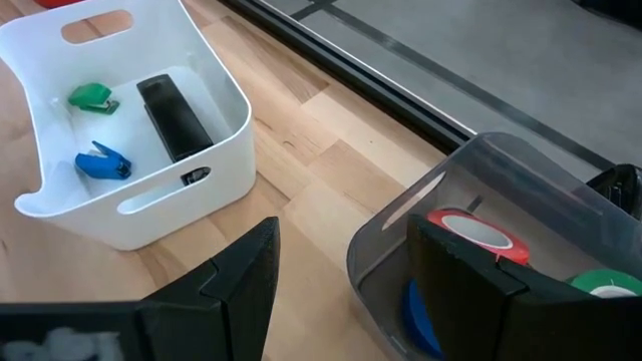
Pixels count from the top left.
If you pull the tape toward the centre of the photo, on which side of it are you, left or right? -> left
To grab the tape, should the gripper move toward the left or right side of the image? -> right
